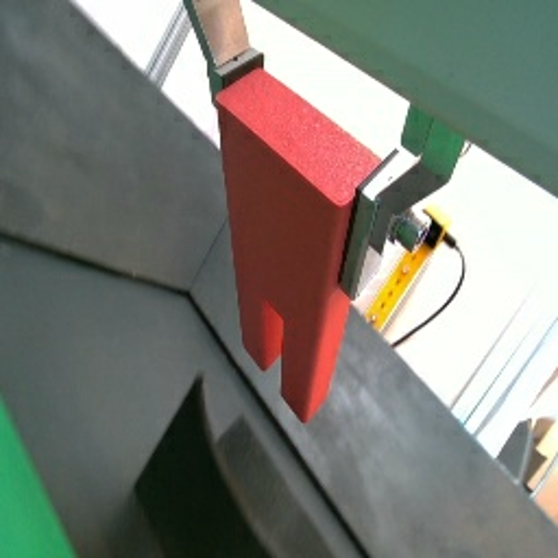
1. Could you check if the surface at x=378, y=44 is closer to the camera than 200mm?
yep
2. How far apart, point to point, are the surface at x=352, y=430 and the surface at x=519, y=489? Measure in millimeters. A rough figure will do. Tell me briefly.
The straight-line distance between the surface at x=352, y=430 and the surface at x=519, y=489 is 215mm.
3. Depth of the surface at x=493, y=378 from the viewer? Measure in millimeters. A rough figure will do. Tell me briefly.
In camera coordinates, the surface at x=493, y=378 has a depth of 506mm.
